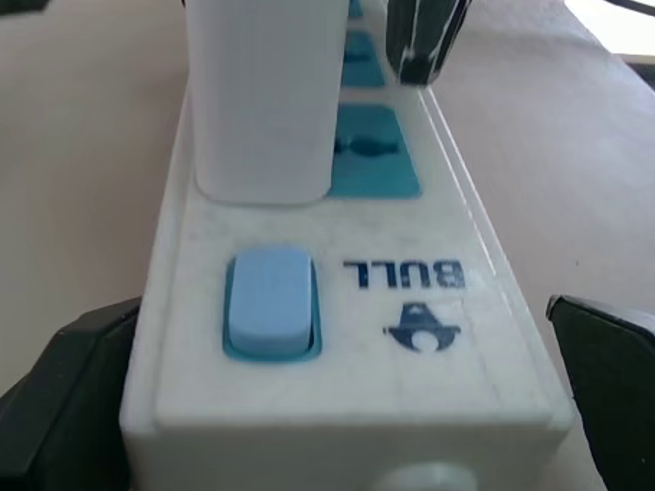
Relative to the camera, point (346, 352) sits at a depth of 2.9 inches.
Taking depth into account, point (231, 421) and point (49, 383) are 0.9 inches apart.
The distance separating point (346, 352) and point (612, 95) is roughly 7.4 inches.
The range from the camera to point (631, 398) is 3.1 inches.
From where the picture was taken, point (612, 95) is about 8.4 inches away.
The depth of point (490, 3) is 10.5 inches.
